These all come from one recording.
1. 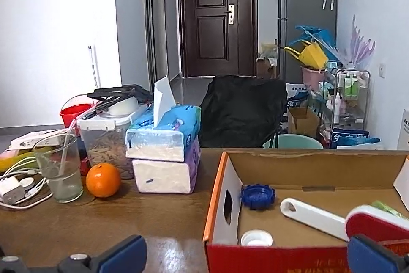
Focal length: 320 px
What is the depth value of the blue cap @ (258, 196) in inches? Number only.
19.7
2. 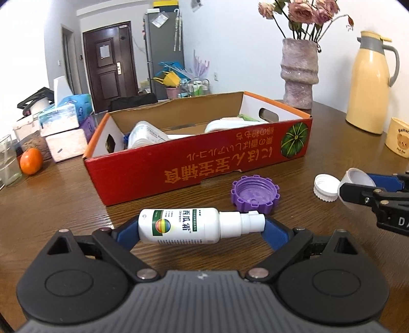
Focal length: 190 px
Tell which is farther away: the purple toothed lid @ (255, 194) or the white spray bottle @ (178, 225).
purple toothed lid
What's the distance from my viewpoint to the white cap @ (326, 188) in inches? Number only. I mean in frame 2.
8.1
